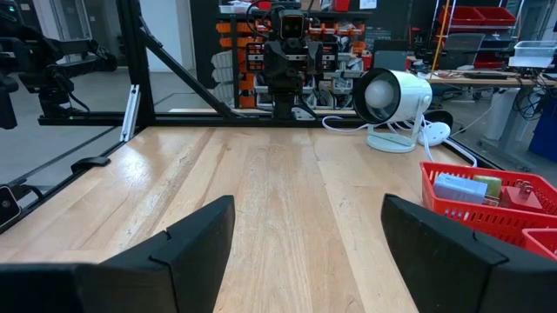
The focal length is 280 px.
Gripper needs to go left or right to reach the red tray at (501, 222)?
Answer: Right.
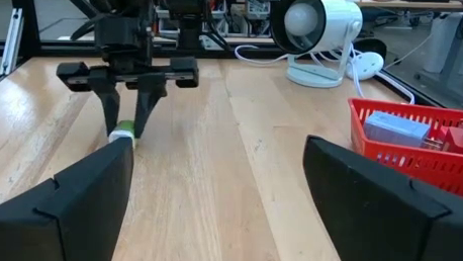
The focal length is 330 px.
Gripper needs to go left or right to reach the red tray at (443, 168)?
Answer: Right.
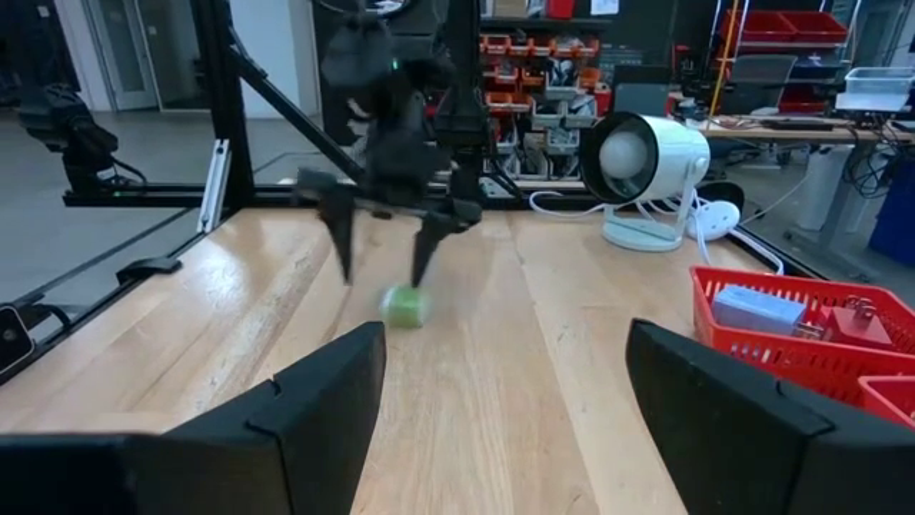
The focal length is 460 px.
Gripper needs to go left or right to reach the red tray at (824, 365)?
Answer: Right.
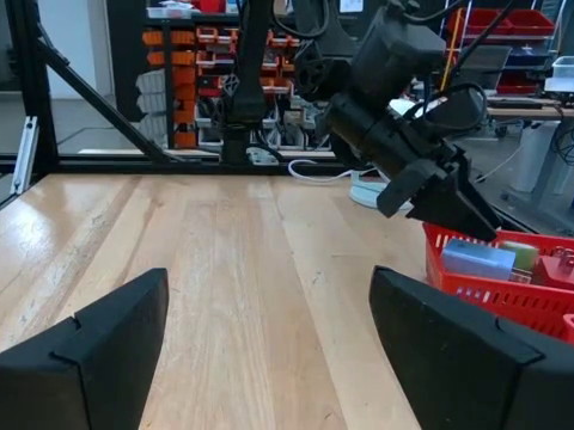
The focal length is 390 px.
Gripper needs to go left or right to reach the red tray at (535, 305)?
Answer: Right.
